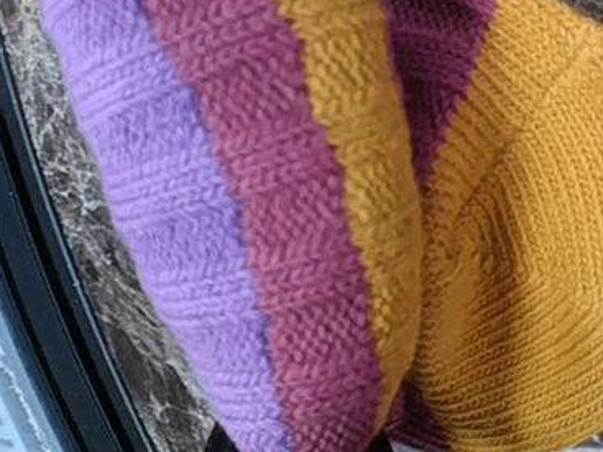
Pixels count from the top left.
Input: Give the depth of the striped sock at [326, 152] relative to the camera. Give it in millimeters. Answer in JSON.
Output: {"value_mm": 54}
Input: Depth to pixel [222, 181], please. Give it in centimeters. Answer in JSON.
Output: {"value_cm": 5.5}
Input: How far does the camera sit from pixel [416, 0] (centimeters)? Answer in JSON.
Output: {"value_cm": 6.6}
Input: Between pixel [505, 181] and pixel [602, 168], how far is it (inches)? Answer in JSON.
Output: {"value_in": 0.5}
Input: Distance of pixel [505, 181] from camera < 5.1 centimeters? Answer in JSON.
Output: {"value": false}
